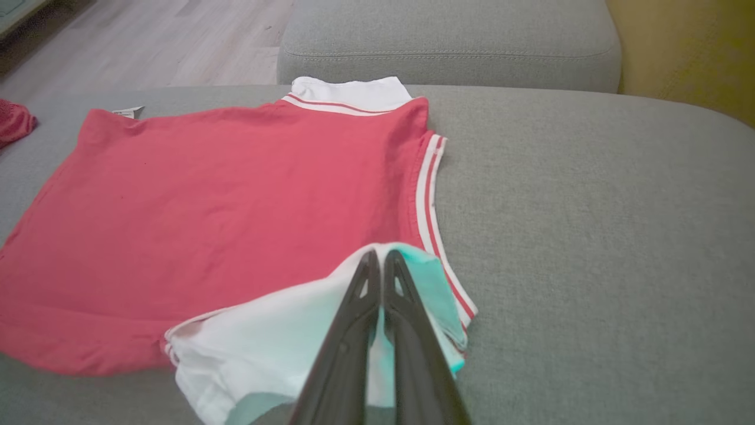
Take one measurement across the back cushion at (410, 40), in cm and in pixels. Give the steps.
Real span ≈ 51.9 cm
Opposite edges: (282, 37), (619, 47)
Span in pixels = √((619 - 282)² + (47 - 37)²) = 337 px
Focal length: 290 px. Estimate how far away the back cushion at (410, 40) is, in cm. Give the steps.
Distance from the camera = focal length · real span / span in pixels = 290 · 51.9 / 337 = 44.7 cm
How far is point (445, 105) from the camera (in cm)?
30.9
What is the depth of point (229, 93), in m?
0.364
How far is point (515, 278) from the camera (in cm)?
20.3
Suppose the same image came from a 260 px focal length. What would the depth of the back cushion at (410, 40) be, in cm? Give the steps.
Distance from the camera = focal length · real span / span in pixels = 260 · 51.9 / 337 = 40.0 cm
